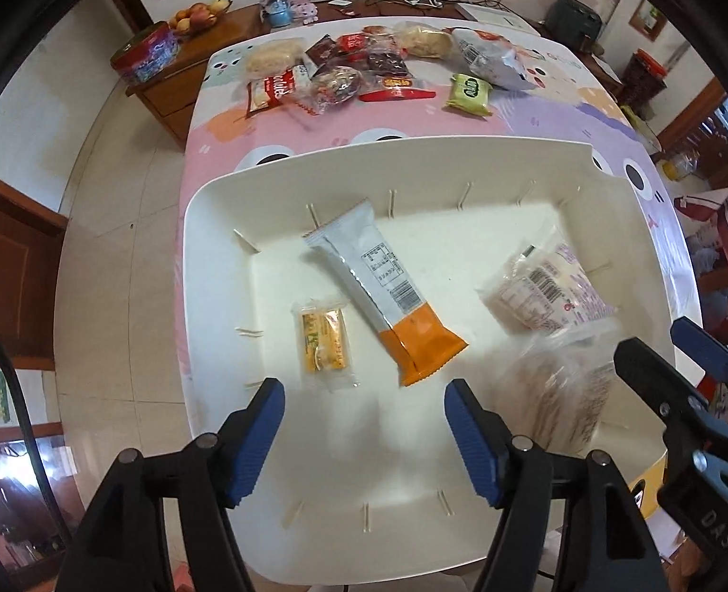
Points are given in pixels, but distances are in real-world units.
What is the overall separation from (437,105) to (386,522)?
383 mm

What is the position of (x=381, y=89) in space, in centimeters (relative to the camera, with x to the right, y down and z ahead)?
(1.9, -21.9, 25.2)

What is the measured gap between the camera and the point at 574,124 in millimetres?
256

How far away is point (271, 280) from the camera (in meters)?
0.221

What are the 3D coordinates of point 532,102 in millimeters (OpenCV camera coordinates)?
(211, -246, 262)

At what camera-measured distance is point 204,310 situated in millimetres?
150

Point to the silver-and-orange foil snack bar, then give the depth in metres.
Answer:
[387, 292], 0.198 metres

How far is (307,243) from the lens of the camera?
0.216m

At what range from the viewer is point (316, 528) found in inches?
6.40

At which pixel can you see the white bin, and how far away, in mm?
[206,254], 160 mm

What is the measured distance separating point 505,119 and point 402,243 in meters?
0.204

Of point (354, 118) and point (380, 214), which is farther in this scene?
point (354, 118)

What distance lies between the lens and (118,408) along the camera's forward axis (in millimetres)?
829

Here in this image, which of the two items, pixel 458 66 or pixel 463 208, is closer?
pixel 463 208

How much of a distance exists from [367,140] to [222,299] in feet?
0.627

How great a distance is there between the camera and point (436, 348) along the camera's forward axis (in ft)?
0.625

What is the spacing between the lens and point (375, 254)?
0.205m

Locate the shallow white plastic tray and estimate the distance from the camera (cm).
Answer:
(211, 216), 16.2 cm

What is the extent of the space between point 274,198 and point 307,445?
0.177m

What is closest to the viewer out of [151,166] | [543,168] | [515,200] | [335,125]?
[543,168]
